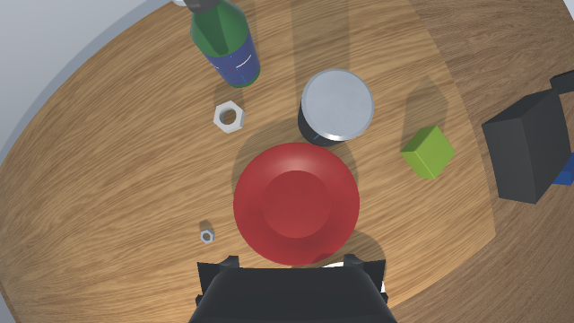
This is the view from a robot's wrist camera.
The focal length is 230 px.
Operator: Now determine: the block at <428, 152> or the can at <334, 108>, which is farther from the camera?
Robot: The block.
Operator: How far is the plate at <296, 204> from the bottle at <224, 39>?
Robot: Just about 9.0 inches.
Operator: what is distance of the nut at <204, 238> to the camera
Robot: Somewhere near 12.7 inches.
